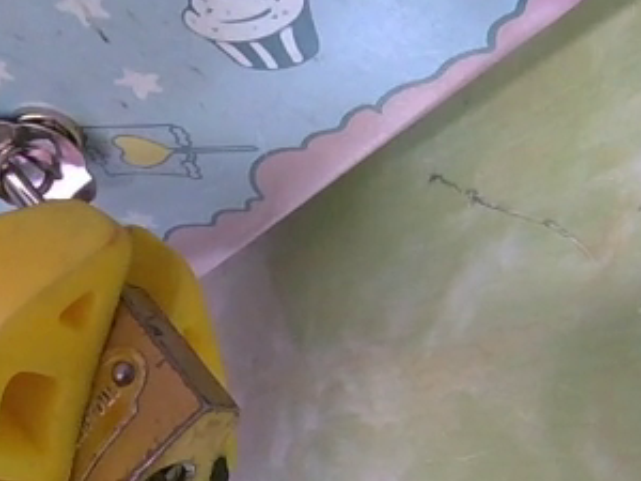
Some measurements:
Q1. Give the depth of point (413, 146) relative to the camera.
A: 33cm
B: 17cm
A1. B

Q2. Which sits closer to the camera, point (347, 41) or point (509, 392), in this frame?
A: point (347, 41)
B: point (509, 392)
A2. A

Q3. Is point (614, 43) nearer than 11cm to the camera or not?
A: Yes
B: No
A3. B

Q4. closer one? point (176, 193) / point (624, 7)
A: point (176, 193)
B: point (624, 7)
A4. B

Q5. Estimate the camera's range to point (451, 388).
A: 15cm
B: 22cm
A5. A

